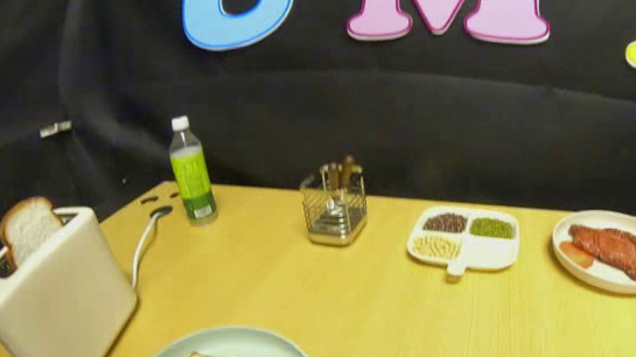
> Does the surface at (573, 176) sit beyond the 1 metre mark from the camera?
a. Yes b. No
b. No
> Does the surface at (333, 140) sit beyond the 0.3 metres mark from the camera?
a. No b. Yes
b. Yes
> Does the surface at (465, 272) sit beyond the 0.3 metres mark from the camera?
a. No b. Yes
b. Yes
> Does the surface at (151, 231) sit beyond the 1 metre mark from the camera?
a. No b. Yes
a. No
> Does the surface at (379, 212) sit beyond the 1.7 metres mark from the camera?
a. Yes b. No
b. No
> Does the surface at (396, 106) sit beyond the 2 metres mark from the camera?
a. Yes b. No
b. No
